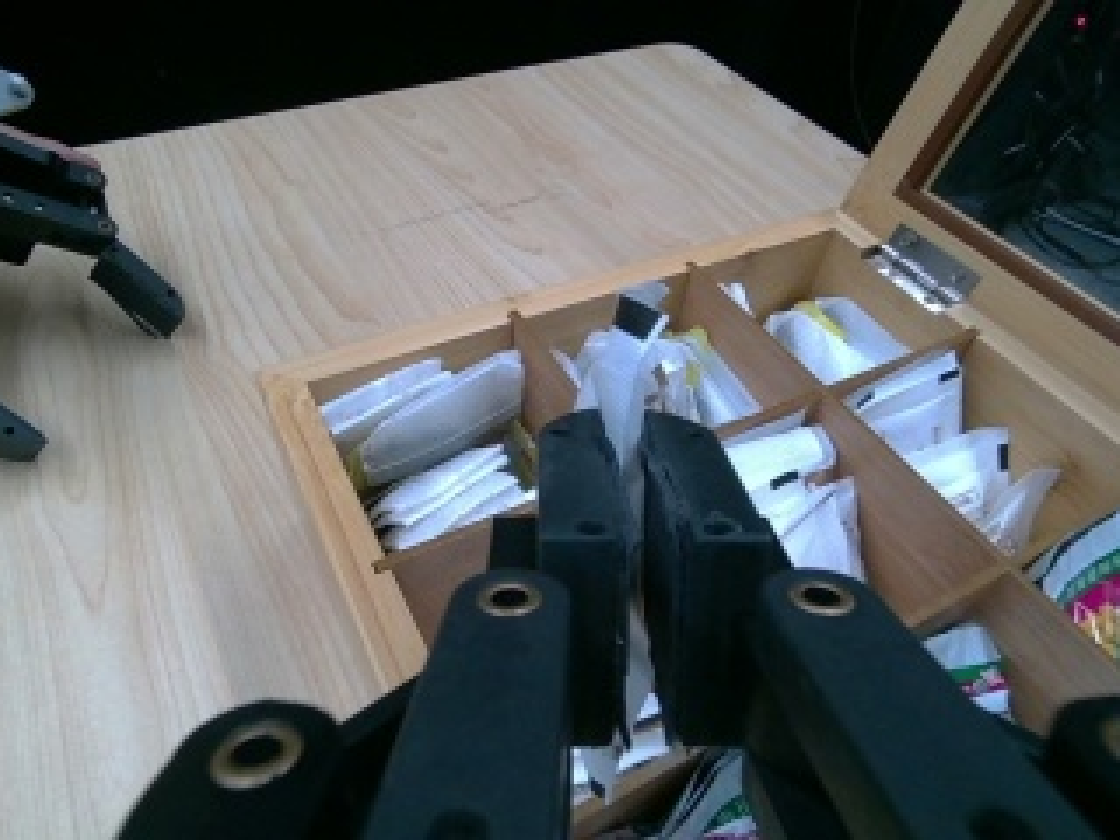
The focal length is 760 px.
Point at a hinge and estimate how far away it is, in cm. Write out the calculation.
Position in the image: (918, 267)
Endpoints: (886, 242), (962, 299)
Span in pixels = √((962 - 886)² + (299 - 242)²) = 95 px
Physical span ≈ 3.5 cm
Distance from the camera = focal length × physical span / span in pixels = 760 × 3.5 / 95 = 28.0 cm
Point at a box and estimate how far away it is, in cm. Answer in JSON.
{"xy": [1118, 414], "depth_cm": 23.2}
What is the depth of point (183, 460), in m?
0.289
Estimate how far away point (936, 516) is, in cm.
20.4
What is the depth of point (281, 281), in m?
0.365
